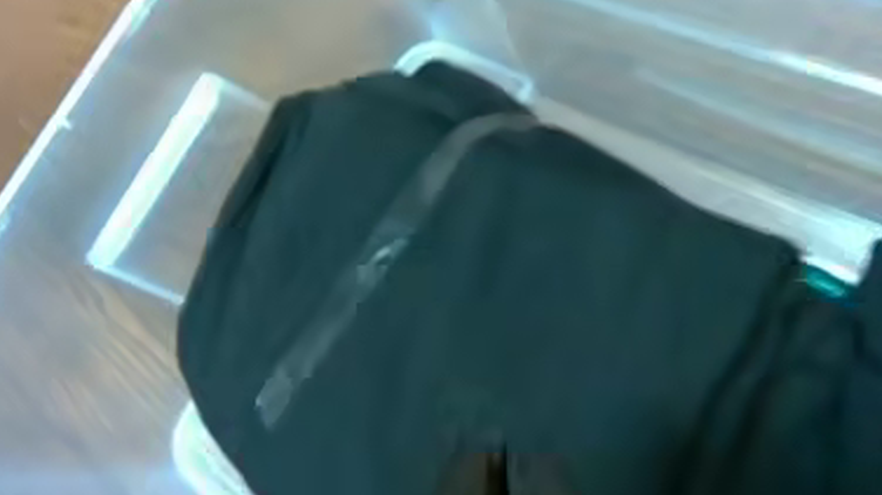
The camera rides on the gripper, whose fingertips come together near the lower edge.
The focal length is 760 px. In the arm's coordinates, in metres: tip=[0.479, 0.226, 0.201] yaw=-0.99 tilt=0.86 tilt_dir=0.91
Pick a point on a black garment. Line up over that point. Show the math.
Black garment: at (531, 294)
Going straight down, the gripper lands at: (656, 487)
Error right in the picture: about -0.034 m
Error up in the picture: about 0.054 m
Picture right, in the arm's axes = (cos(yaw), sin(yaw)) = (cos(-0.99), sin(-0.99)) = (0.549, -0.836)
Picture up, in the arm's axes = (-sin(yaw), cos(yaw)) = (0.836, 0.549)
Move = error right * picture right + error up * picture up = -0.034 * (0.549, -0.836) + 0.054 * (0.836, 0.549) = (0.026, 0.058) m
Target = tip + move = (0.479, 0.226) + (0.026, 0.058) = (0.505, 0.284) m
Distance to move = sqrt(0.026^2 + 0.058^2) = 0.064 m
Lined up already (within 0.02 m)? 0.064 >= 0.02, so no
